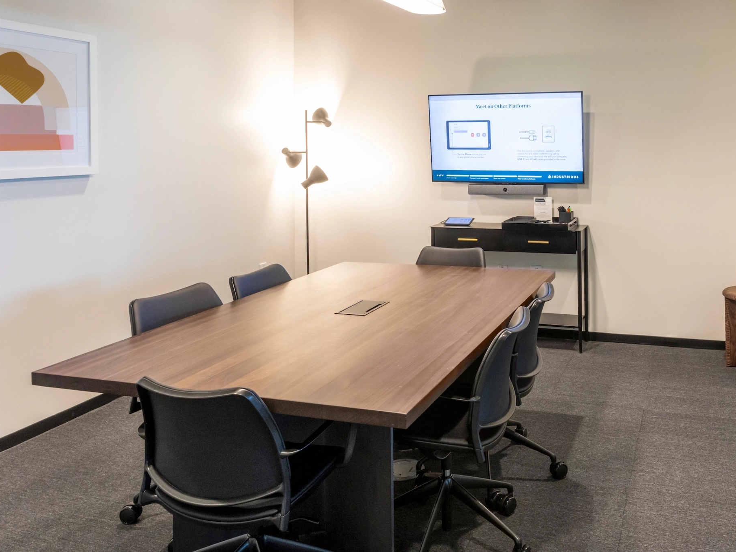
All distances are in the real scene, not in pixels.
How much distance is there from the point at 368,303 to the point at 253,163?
2.78 metres

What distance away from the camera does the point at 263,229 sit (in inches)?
231

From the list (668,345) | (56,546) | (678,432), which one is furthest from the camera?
(668,345)

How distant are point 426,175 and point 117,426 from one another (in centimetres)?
322

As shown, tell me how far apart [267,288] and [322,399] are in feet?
6.18

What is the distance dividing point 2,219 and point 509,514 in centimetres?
281

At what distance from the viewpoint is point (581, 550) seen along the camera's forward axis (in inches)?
101

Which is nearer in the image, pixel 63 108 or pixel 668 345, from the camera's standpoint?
pixel 63 108

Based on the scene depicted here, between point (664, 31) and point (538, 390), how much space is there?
2780 millimetres

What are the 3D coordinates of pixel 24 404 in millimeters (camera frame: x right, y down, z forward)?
(-1823, 680, 3696)

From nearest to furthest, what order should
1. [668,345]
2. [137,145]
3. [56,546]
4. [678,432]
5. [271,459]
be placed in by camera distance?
[271,459] < [56,546] < [678,432] < [137,145] < [668,345]

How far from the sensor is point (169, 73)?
466cm

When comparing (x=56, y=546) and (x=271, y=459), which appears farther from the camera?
(x=56, y=546)

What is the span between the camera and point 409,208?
19.5ft

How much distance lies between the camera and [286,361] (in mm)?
2369

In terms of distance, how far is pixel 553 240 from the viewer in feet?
16.8

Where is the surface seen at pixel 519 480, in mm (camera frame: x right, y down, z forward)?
(690, 928, 3150)

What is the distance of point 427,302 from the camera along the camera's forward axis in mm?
3287

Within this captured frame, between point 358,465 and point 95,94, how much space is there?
274cm

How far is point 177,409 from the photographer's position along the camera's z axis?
1.97m

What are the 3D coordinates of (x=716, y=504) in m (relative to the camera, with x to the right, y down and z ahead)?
(1.44, 0.94, 2.86)

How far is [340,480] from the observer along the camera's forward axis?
8.08 feet
